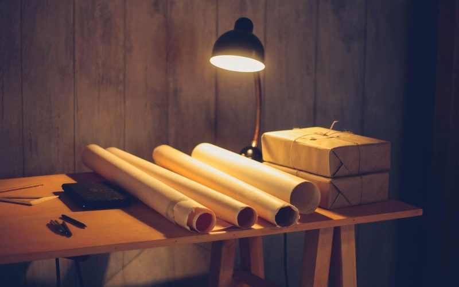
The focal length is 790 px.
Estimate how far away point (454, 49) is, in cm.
273.5
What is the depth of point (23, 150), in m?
2.49
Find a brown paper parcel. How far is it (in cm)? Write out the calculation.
Location: (326, 151)
Edges: (261, 145), (389, 158)
Span in pixels = √((389 - 261)² + (158 - 145)²) = 129 px
Actual span ≈ 35.4 cm
Depth = focal length × actual span / span in pixels = 790 × 35.4 / 129 = 216.8 cm
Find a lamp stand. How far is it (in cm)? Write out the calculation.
Location: (258, 114)
Edges: (252, 159), (259, 73)
Span in pixels = √((259 - 252)² + (159 - 73)²) = 86 px
Actual span ≈ 26.7 cm
Depth = focal length × actual span / span in pixels = 790 × 26.7 / 86 = 245.3 cm
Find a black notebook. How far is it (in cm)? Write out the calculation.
Location: (97, 195)
Edges: (62, 189), (130, 200)
Span in pixels = √((130 - 62)² + (200 - 189)²) = 69 px
Actual span ≈ 18.2 cm
Depth = focal length × actual span / span in pixels = 790 × 18.2 / 69 = 208.4 cm
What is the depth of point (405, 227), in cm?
306.2
